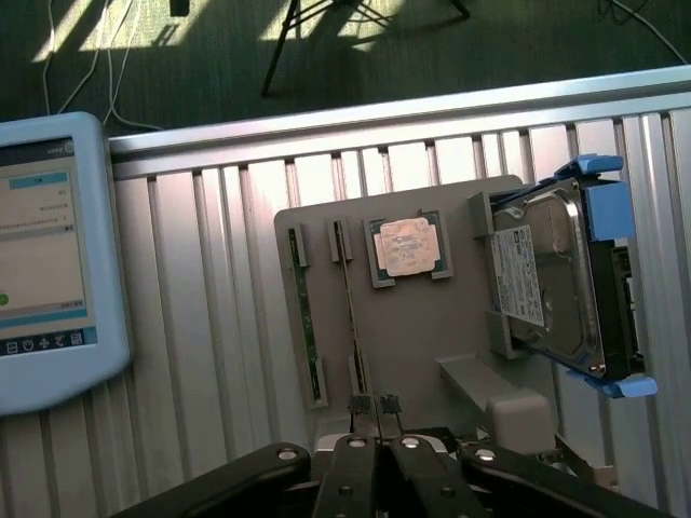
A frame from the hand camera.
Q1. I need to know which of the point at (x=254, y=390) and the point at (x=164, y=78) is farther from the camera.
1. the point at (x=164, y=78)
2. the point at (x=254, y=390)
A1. 1

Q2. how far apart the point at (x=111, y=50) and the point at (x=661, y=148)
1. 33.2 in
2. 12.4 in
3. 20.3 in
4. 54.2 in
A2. 4

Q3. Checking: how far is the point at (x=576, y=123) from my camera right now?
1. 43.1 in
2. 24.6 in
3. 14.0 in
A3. 3

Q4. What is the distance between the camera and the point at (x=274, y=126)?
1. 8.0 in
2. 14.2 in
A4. 2

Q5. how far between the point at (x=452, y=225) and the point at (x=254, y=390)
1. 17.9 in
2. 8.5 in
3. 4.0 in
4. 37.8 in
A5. 2

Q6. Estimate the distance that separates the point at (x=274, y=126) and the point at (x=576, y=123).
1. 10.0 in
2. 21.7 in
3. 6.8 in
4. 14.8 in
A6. 1

